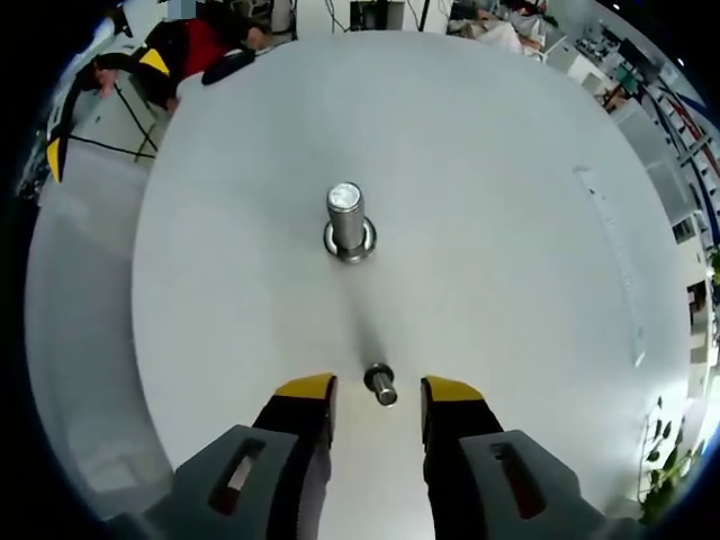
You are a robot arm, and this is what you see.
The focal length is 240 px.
range offset the spot at pixel 277,132 behind the spot at pixel 223,365 (cm)	6
the spot at pixel 321,129 observed depth (cm)	21
deeper object, the spot at pixel 414,105 vs the spot at pixel 231,413	spot at pixel 414,105
depth to the spot at pixel 344,92 (cm)	23
the spot at pixel 523,156 distance from viewpoint (cm)	21
spatial distance the spot at pixel 344,92 to the spot at pixel 523,156 (cm)	22
